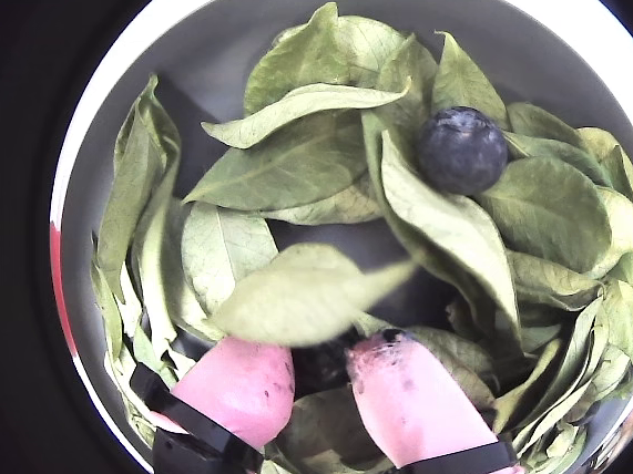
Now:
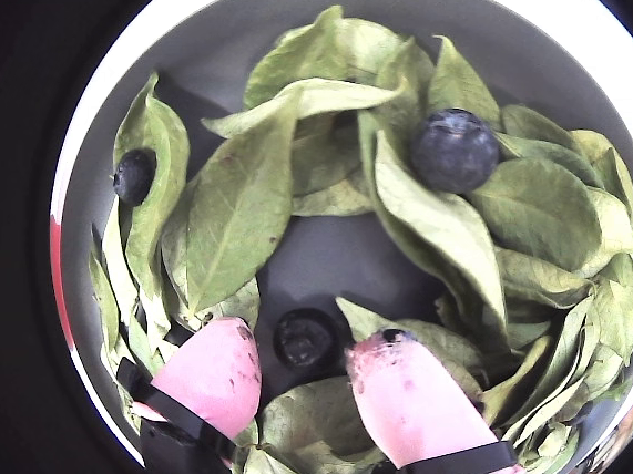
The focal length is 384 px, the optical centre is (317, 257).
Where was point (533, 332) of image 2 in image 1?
[544, 336]
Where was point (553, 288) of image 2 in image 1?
[564, 290]
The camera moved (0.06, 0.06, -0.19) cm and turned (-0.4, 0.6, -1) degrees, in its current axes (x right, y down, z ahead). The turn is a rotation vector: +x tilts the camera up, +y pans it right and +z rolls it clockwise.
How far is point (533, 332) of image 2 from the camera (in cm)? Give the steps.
Same point in image 1: (544, 336)
Lens distortion: small
Without the rotation = (544, 336) rotated by (0.4, -0.6, 1) degrees = (537, 337)
Parallax in y = 337 - 332 = 5 px, too small to triangulate
Depth: about 10.6 cm
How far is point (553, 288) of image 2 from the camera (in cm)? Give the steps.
Same point in image 1: (564, 290)
Lens distortion: small
Without the rotation = (564, 290) rotated by (0.4, -0.6, 1) degrees = (558, 291)
Parallax in x = 558 - 553 = 5 px, too small to triangulate
Depth: about 10.3 cm
